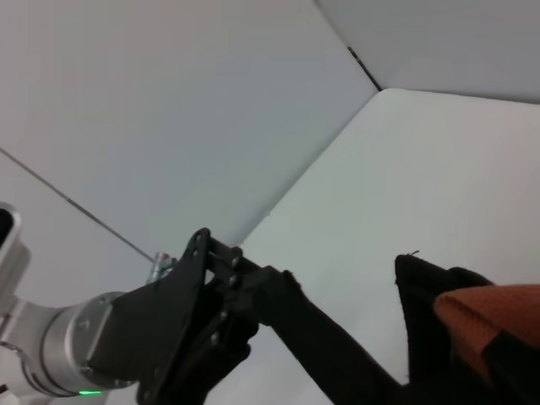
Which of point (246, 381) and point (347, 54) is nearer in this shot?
point (246, 381)

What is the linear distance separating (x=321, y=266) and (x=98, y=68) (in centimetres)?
35.0

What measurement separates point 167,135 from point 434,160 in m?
0.34

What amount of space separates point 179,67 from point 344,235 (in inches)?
11.74

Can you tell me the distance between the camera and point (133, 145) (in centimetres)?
65.3

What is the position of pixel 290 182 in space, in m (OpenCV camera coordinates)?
(0.022, -0.032, 0.768)

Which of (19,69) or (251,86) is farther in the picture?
(251,86)

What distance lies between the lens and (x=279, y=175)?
75.6 centimetres

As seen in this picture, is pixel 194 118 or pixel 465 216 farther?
pixel 194 118

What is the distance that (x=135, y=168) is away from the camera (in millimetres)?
662

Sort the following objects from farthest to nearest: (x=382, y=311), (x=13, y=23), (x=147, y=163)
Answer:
(x=147, y=163), (x=13, y=23), (x=382, y=311)

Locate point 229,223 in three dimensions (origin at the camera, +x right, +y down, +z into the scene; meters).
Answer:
(-0.067, 0.028, 0.742)

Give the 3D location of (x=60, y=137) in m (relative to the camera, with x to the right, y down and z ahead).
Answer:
(-0.257, -0.080, 0.613)

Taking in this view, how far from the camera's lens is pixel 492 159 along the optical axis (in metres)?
0.51

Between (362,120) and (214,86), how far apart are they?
0.21m

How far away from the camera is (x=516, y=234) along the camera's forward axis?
16.99 inches

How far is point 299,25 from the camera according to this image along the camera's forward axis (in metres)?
0.70

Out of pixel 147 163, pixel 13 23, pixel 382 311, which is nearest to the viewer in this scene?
pixel 382 311

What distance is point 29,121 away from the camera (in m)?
0.59

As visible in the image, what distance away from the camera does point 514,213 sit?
1.467 ft

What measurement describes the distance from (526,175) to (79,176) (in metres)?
0.50

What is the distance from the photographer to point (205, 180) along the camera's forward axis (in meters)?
0.71

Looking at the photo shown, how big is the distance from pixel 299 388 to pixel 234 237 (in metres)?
0.30
